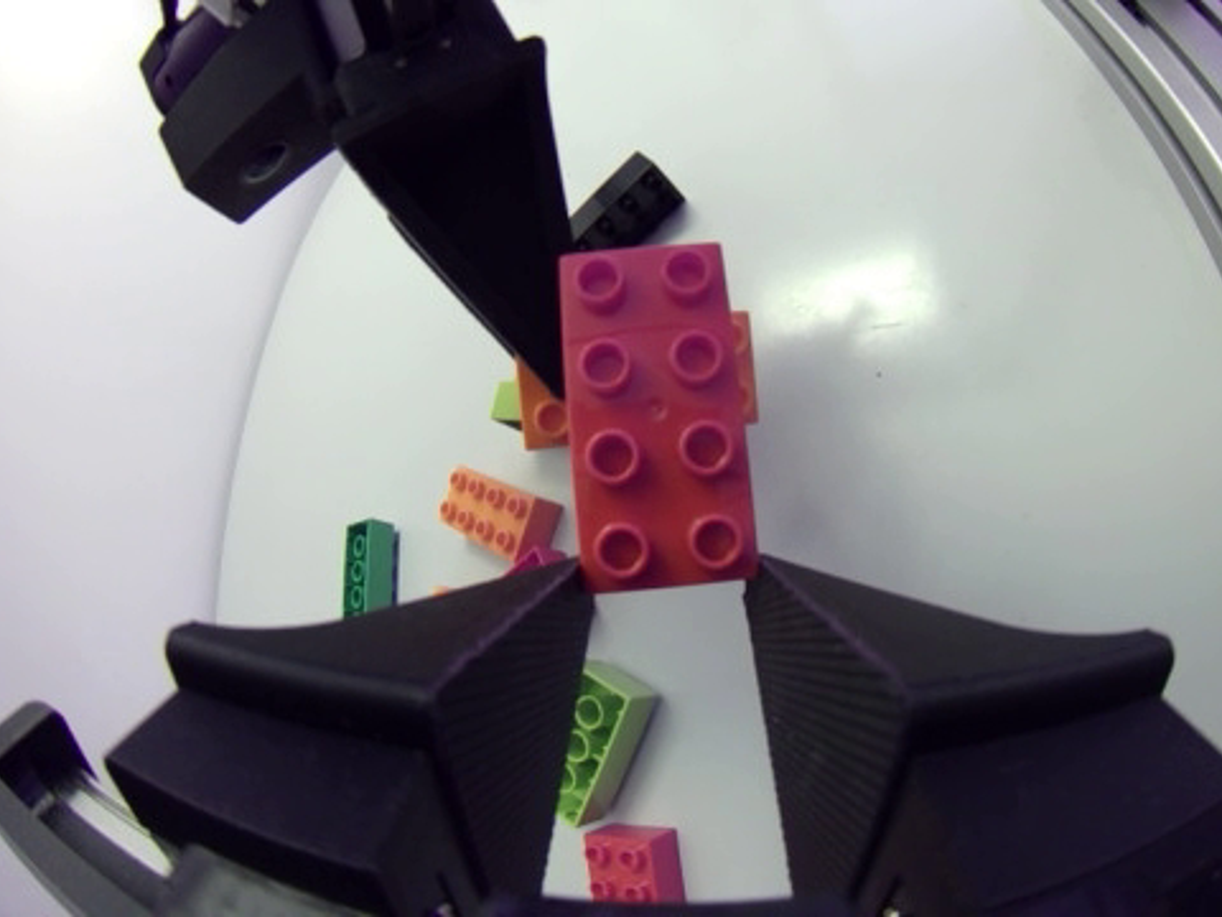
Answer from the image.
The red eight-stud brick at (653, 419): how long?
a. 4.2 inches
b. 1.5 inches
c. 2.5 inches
c. 2.5 inches
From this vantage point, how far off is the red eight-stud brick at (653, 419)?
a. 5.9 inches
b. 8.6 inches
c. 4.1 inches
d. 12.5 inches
c. 4.1 inches
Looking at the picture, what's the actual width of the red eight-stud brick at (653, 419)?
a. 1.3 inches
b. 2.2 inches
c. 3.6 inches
a. 1.3 inches
